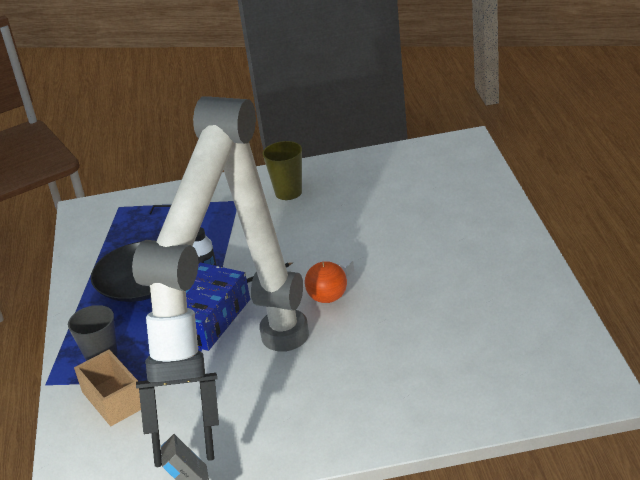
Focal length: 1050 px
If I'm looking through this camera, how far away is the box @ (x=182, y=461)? 151 cm
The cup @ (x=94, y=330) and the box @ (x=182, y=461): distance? 47 cm
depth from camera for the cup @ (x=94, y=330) 191 cm
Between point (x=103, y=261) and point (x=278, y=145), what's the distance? 45 cm
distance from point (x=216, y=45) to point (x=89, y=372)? 353 cm
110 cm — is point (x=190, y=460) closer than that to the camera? no
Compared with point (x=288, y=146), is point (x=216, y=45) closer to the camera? no
